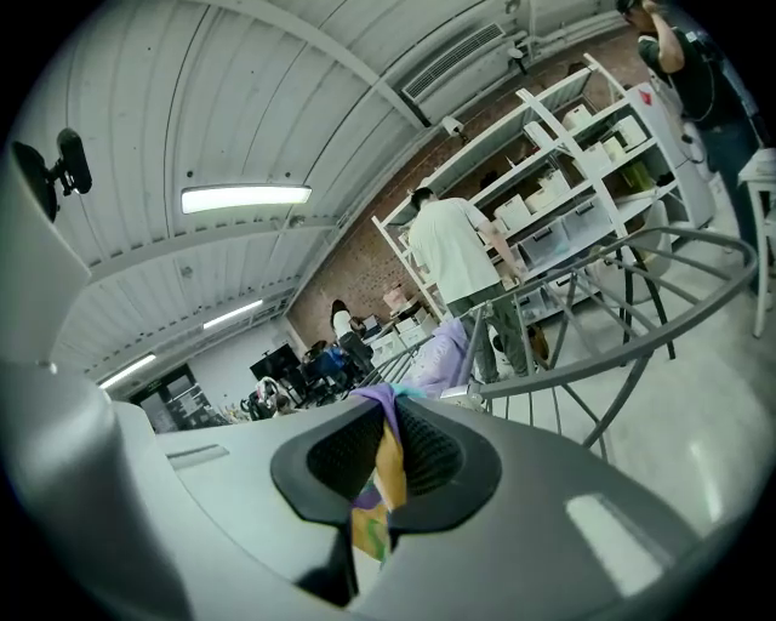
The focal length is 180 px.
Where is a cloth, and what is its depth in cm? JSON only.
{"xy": [445, 244], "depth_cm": 102.1}
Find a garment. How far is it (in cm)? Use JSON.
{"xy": [505, 330], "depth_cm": 62.0}
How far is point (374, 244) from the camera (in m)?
2.852
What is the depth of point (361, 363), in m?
2.565
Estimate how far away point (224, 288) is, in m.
2.558
